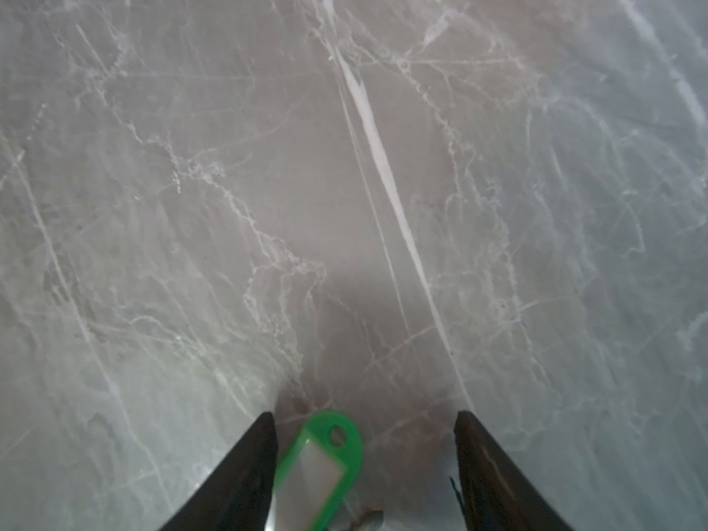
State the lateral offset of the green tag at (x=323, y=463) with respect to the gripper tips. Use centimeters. left by 1.3
